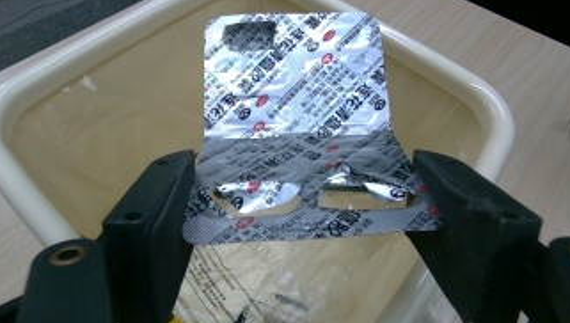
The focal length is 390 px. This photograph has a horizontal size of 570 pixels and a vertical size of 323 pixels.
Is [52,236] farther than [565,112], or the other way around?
[565,112]

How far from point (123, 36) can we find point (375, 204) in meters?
0.13

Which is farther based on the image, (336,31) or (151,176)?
(336,31)

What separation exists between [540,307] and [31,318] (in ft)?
0.25

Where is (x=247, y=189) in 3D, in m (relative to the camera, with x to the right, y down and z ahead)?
(-0.008, 0.006, 0.084)

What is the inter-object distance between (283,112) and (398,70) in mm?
99

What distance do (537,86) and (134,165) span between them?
0.39m

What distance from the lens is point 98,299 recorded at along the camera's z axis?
5.3 centimetres

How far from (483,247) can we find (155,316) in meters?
0.06

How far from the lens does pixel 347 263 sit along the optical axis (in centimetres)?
25.6

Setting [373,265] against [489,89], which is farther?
[373,265]

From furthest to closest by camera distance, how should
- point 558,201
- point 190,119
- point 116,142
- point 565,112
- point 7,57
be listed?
point 7,57 → point 565,112 → point 558,201 → point 190,119 → point 116,142

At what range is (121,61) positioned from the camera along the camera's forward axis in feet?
0.55

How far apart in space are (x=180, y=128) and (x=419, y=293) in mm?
158

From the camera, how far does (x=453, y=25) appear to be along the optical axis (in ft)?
1.42

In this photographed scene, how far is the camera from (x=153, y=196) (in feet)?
0.24

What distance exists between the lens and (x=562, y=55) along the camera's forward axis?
1.372 ft

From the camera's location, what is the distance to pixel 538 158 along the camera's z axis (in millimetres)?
338

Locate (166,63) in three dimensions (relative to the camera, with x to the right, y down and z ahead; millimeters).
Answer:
(-59, -49, 188)

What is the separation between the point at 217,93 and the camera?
102 mm

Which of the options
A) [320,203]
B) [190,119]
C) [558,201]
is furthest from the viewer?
[558,201]

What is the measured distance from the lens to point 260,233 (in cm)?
7.6

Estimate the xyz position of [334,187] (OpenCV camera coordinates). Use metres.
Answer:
(0.010, 0.005, 0.082)
